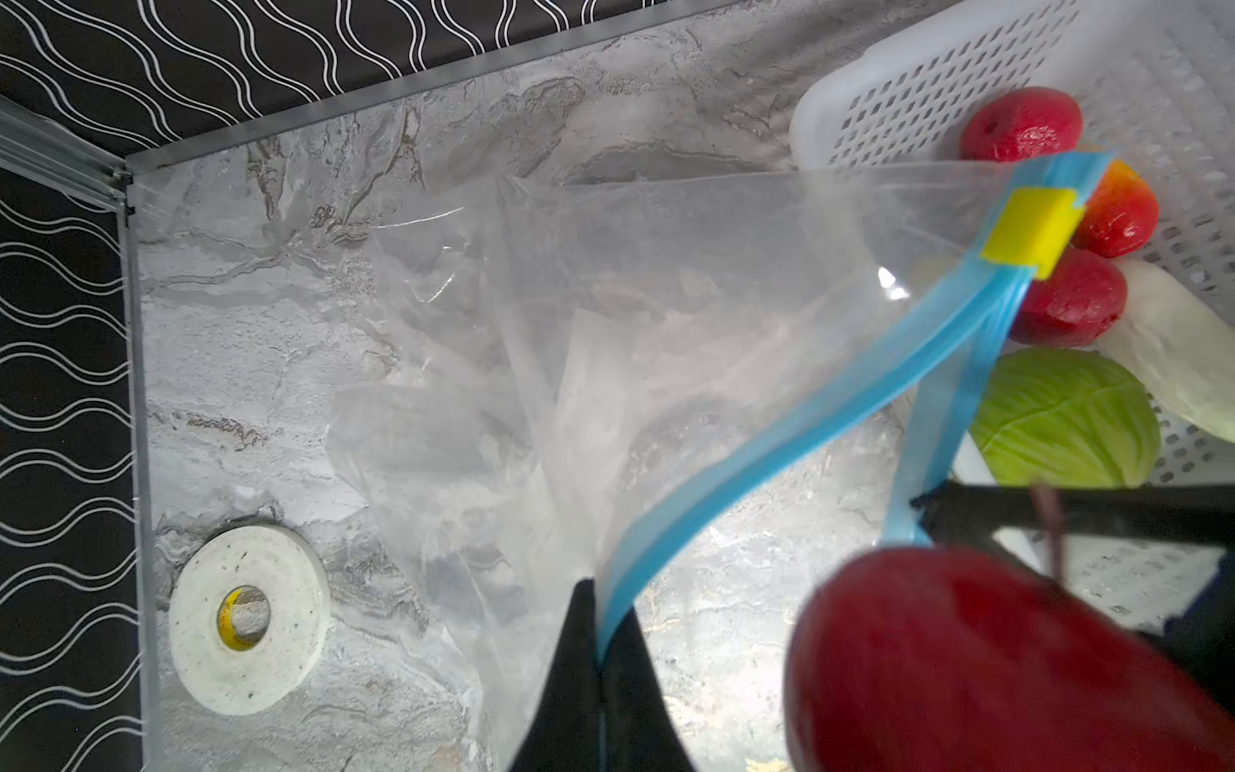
Determine whether the white tape roll is wider than 9 inches. Answer yes or no. no
Given the white tape roll and the cabbage, return the one closer to the camera. the cabbage
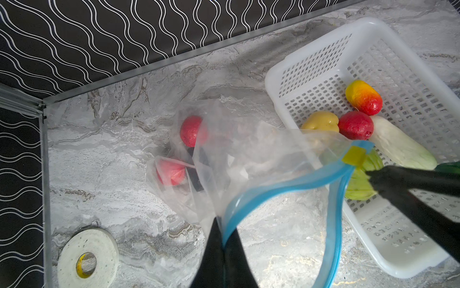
Determine whether the yellow potato is wider than 3 inches. Answer yes or no. no
